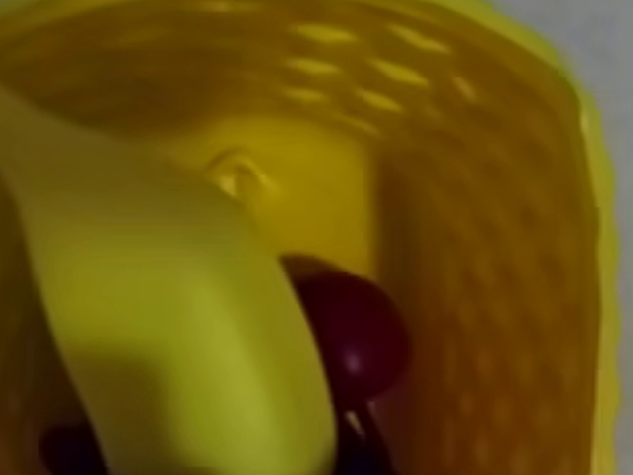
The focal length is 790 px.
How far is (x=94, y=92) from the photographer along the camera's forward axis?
0.777 ft

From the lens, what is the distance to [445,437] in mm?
250

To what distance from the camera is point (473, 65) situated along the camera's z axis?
0.219 metres

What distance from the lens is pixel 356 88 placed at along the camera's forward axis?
25.1 centimetres

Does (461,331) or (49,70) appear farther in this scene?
(461,331)

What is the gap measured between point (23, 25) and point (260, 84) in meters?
0.083

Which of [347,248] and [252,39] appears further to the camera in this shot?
[347,248]

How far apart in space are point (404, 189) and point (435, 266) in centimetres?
2.9

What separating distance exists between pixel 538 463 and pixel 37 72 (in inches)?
7.23

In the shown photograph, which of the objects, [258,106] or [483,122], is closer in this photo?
[483,122]

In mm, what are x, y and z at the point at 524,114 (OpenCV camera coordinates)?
(59, -34, 216)

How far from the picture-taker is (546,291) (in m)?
0.215

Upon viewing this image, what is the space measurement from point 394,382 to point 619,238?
0.125m

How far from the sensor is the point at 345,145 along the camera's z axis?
0.902 feet

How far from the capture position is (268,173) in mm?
281

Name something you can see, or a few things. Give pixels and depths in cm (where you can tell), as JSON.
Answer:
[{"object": "banana", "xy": [165, 368]}, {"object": "yellow basket", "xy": [496, 183], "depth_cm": 23.5}, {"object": "small red fruit", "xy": [356, 335], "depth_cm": 25.8}]

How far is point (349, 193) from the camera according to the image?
0.281m

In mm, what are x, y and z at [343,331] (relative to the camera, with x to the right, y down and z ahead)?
(9, 31, 258)
